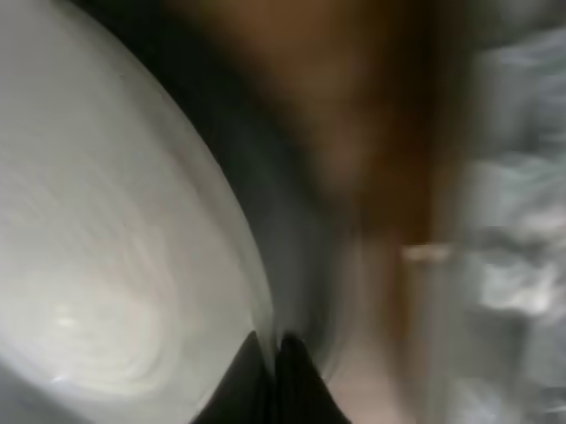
- pixel (545, 25) depth value: 188 millimetres
- straight-line distance pixel (455, 309) to pixel (340, 325): 75 millimetres
- pixel (461, 290) depth from viewpoint: 245 millimetres
- pixel (525, 404) depth (from camera): 268 millimetres
- line length pixel (461, 290) to pixel (525, 404): 102 millimetres
- depth reading for pixel (459, 94): 203 millimetres
- pixel (340, 325) distance to camera: 252 millimetres
- pixel (500, 27) depth value: 190 millimetres
